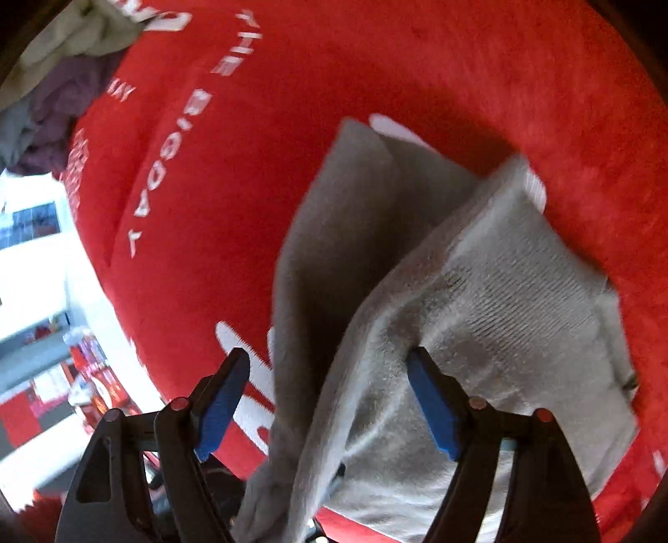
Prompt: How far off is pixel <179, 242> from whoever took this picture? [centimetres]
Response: 19.9 centimetres

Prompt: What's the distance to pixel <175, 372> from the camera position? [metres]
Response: 0.241 metres

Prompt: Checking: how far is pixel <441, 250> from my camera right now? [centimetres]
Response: 9.7 centimetres

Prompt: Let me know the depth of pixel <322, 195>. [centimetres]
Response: 13.6 centimetres

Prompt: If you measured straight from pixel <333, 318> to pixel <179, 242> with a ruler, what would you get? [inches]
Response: 6.2 inches

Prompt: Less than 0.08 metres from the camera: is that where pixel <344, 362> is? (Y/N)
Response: N

